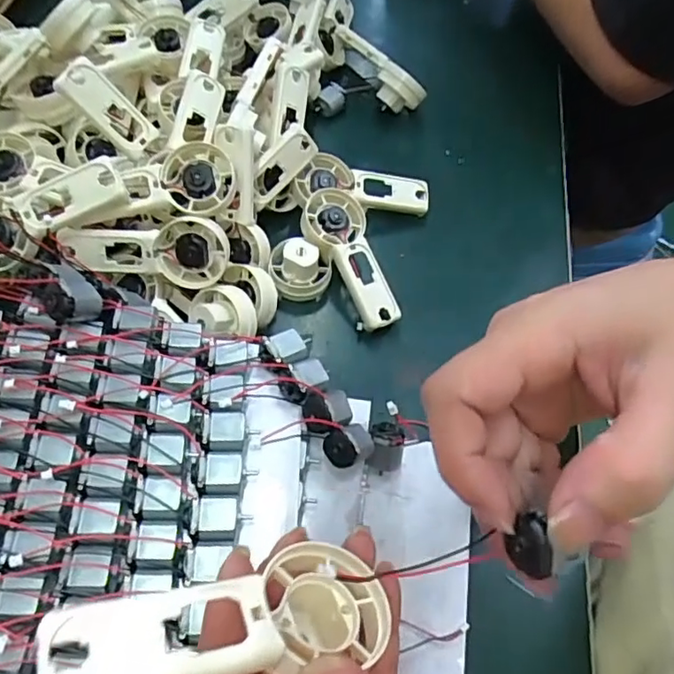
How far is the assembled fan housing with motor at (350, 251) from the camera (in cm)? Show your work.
Edge pixels: (314, 192), (397, 320)
Physical size ≈ 9.6 cm
Size in the image = √((397 − 314)² + (320 − 192)²) = 153 px
Focal length ≈ 580 px
Distance = focal length × physical size ÷ size in the image = 580 × 9.6 ÷ 153 = 36.4 cm
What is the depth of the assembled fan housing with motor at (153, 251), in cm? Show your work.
Edge pixels: (60, 247), (230, 247)
Physical size ≈ 9.6 cm
Size in the image = 230 − 60 = 170 px
Distance = focal length × physical size ÷ size in the image = 580 × 9.6 ÷ 170 = 32.8 cm
